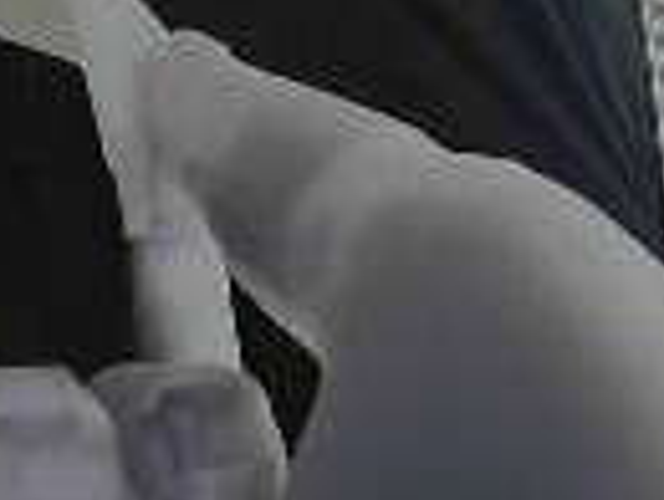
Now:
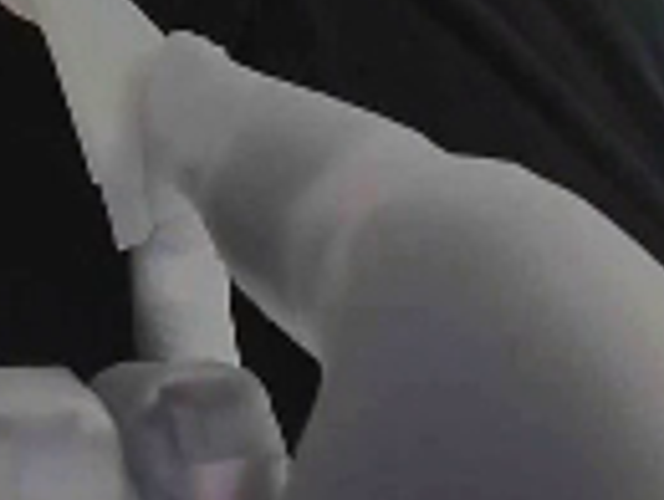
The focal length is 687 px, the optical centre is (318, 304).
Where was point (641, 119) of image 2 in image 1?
[527, 37]
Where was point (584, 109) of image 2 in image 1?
[468, 22]
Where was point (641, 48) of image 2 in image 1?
out of view
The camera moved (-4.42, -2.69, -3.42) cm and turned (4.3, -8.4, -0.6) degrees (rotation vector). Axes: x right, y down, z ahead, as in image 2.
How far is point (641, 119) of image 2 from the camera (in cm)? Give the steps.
Same point in image 1: (527, 37)
Lens distortion: too large to triangulate
Depth by eye ≈ 129.9 cm
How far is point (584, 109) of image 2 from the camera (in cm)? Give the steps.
Same point in image 1: (468, 22)
Lens distortion: too large to triangulate
Depth by eye ≈ 118.7 cm
